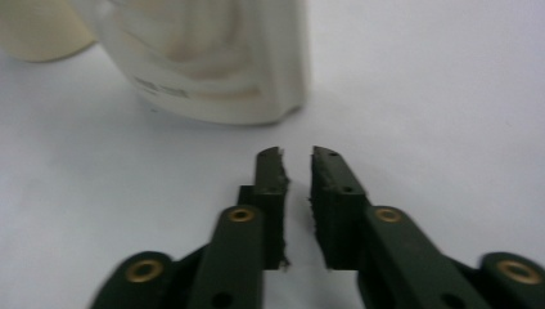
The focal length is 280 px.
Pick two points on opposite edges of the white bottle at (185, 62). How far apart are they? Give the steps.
Physical span ≈ 8.3 cm
Endpoints: (115, 62), (306, 62)
Span in the image = 306 − 115 = 191 px
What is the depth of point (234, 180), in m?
0.129
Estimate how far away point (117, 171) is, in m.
0.136
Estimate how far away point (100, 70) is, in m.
0.170
